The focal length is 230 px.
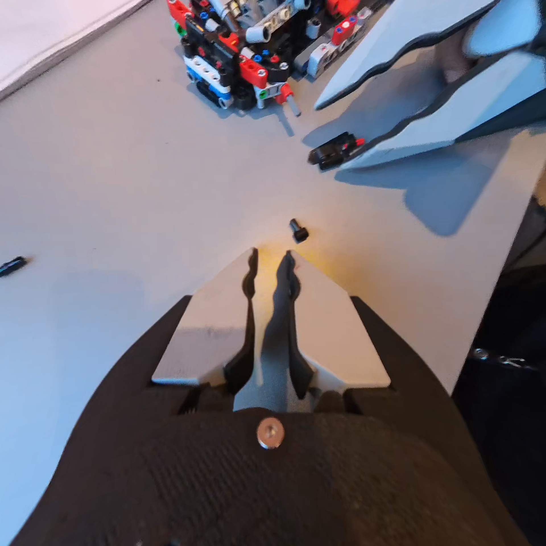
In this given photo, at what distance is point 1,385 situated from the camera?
0.128m

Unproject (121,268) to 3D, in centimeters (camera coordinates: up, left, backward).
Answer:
(0.3, 9.6, -14.6)

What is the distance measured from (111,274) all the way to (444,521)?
0.173m

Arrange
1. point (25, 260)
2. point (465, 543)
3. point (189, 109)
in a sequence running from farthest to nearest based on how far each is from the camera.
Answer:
point (189, 109)
point (25, 260)
point (465, 543)

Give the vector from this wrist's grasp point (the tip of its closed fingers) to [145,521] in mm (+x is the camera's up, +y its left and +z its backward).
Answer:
(-57, 21, 113)

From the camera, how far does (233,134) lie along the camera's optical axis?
170 millimetres

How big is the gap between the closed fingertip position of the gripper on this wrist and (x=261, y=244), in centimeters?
1.0

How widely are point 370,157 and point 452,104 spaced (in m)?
0.046

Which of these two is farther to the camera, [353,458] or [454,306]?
[454,306]

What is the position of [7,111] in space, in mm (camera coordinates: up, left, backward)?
(111, 183, -158)

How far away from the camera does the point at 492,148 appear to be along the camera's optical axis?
0.618ft

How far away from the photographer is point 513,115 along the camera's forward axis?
12.3cm

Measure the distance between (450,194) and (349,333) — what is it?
17.0 centimetres

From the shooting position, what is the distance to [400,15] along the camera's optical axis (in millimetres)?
115

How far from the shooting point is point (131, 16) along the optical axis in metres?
0.182

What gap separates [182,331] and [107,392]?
0.025 meters

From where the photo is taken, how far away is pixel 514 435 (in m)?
0.167

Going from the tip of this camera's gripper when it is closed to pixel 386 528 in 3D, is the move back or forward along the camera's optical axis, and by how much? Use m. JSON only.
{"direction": "back", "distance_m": 0.114}

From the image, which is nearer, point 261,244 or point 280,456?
point 280,456

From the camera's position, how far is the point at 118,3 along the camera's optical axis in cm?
17.9

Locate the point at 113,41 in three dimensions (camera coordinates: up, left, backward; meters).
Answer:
(0.178, 0.122, -0.176)

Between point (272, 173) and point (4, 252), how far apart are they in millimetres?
178

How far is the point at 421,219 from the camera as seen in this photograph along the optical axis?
0.171 meters

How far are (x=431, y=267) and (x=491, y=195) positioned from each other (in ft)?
0.270

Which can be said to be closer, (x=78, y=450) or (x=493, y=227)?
(x=78, y=450)

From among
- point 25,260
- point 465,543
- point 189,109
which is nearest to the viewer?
point 465,543

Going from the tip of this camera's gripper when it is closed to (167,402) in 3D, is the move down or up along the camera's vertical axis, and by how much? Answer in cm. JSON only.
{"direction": "down", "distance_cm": 4.8}
